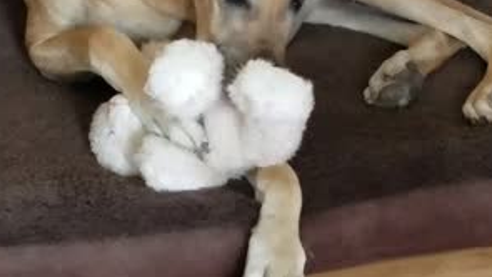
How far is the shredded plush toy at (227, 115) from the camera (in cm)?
190.6
